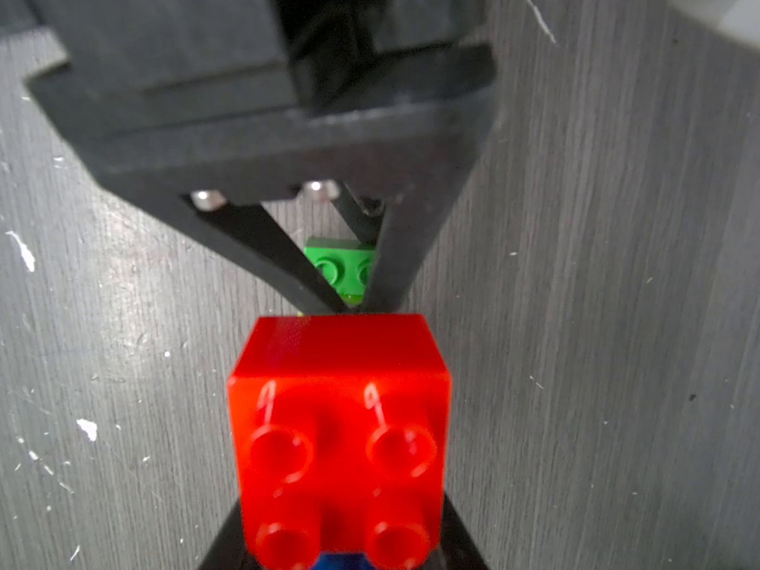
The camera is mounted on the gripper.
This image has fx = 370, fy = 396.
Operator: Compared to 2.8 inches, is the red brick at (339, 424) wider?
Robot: no
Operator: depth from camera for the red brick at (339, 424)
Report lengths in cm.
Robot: Roughly 5.7 centimetres.
